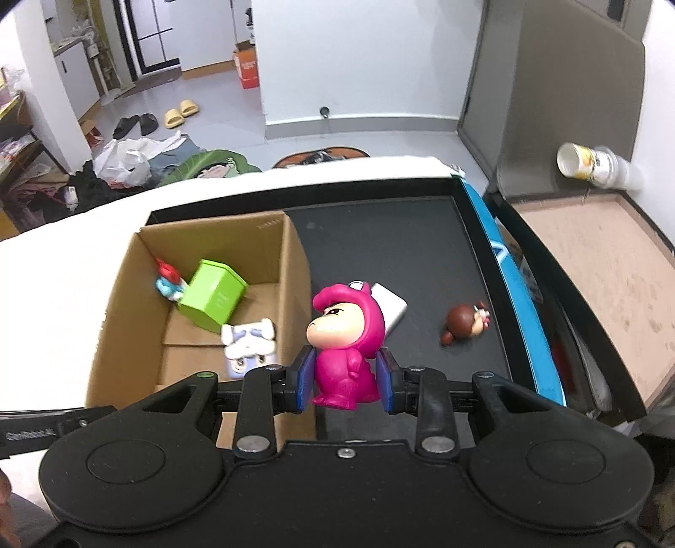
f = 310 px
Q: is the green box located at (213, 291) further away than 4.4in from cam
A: Yep.
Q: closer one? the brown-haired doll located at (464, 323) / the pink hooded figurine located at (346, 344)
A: The pink hooded figurine.
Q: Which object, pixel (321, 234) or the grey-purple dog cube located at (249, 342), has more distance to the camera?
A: Pixel (321, 234).
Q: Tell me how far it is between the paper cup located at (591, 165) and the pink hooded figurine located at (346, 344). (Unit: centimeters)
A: 57.1cm.
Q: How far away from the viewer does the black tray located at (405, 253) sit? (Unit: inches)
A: 13.6in.
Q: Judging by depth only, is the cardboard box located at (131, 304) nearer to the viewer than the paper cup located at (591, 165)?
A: Yep.
